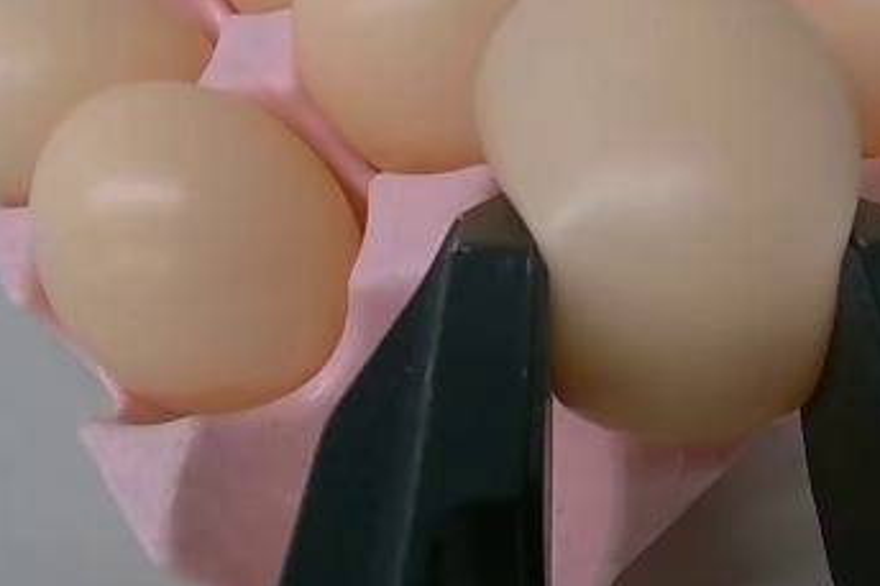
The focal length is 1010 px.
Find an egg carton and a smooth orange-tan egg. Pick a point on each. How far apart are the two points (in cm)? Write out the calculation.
Egg carton: at (205, 487), depth ≈ 11.5 cm
Smooth orange-tan egg: at (195, 236), depth ≈ 12.1 cm
Offset across the image ≈ 2.9 cm
Depth offset = 12.1 − 11.5 = 0.6 cm
Distance = √(offset across the image² + depth offset²) = √(2.9² + 0.6²) = 3.0 cm
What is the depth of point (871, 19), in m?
0.120
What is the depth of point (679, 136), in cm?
8.3
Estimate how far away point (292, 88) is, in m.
0.139
